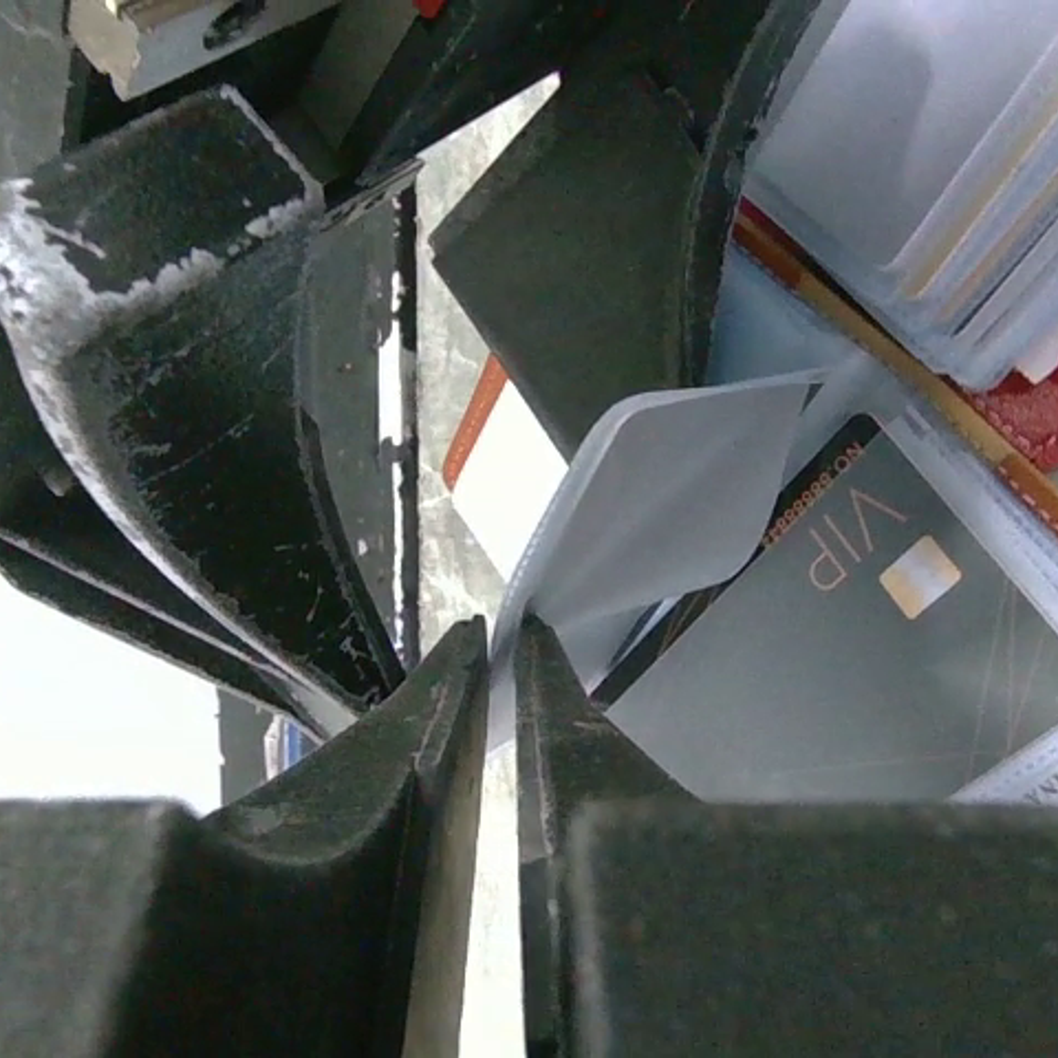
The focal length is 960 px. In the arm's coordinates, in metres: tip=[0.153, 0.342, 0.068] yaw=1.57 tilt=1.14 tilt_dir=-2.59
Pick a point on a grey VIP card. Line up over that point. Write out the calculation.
Grey VIP card: pixel (871, 671)
Going straight down, the gripper lands at: (709, 623)
Gap right in the picture ≈ 0.033 m
Gap up in the picture ≈ -0.005 m
Picture right, in the arm's axes = (cos(yaw), sin(yaw)) = (cos(1.57), sin(1.57)) = (0.001, 1.000)
Picture up, in the arm's axes = (-sin(yaw), cos(yaw)) = (-1.000, 0.001)
Move = gap right · picture right + gap up · picture up = 0.033 · (0.001, 1.000) + (-0.005) · (-1.000, 0.001) = (0.005, 0.033) m
Goal = tip + move = (0.153, 0.342) + (0.005, 0.033) = (0.158, 0.375) m
Length of the move = √(0.005² + 0.033²) = 0.033 m
Lined up to begin with (within 0.02 m)? 0.033 ≥ 0.02, so no
